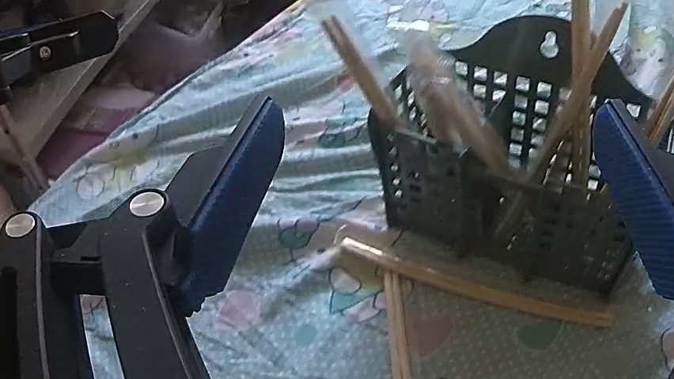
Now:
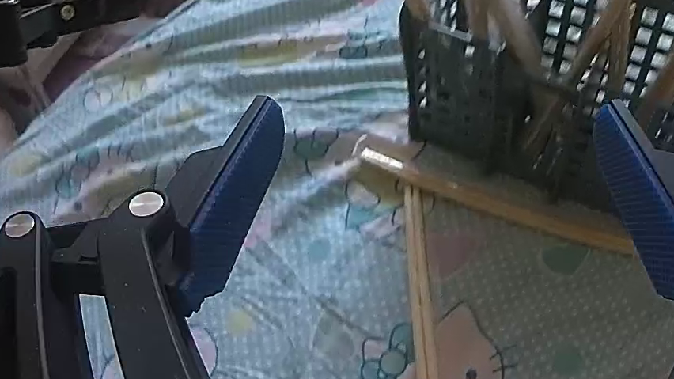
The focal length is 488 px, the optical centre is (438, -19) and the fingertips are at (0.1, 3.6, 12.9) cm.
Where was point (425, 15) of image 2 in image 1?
[392, 118]
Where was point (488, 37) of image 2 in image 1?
[451, 141]
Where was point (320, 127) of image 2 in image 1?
[302, 217]
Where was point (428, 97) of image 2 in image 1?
[402, 189]
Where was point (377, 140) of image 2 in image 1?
[357, 229]
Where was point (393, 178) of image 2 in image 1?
[373, 265]
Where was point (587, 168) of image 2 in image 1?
[558, 242]
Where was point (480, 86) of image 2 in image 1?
[448, 182]
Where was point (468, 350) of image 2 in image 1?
out of view
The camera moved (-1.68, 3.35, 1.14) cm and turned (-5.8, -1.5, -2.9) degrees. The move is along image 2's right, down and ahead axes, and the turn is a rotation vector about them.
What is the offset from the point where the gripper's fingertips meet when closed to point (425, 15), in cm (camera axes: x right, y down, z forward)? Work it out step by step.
In image 1: (392, 118)
Lens distortion: too large to triangulate
Depth by eye ≈ 28.2 cm
Right of the camera = (x - centre x) × depth / focal length = (425 - 438) × 28.2 / 488 = -0.8 cm
Down from the camera = (y - centre y) × depth / focal length = (15 - (-19)) × 28.2 / 488 = 2.0 cm
Offset = (right, down, depth) - fingertips = (-0.8, 2.0, 28.2) - (0.1, 3.6, 12.9) = (-0.9, -1.6, 15.3) cm
Would the fingertips close on that exact spot? no
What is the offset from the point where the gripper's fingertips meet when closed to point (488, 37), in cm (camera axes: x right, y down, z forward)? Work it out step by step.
In image 1: (451, 141)
Lens distortion: too large to triangulate
Depth by eye ≈ 26.0 cm
Right of the camera = (x - centre x) × depth / focal length = (488 - 438) × 26.0 / 488 = 2.7 cm
Down from the camera = (y - centre y) × depth / focal length = (37 - (-19)) × 26.0 / 488 = 3.0 cm
Offset = (right, down, depth) - fingertips = (2.7, 3.0, 26.0) - (0.1, 3.6, 12.9) = (2.6, -0.6, 13.1) cm
Would the fingertips close on that exact spot? no
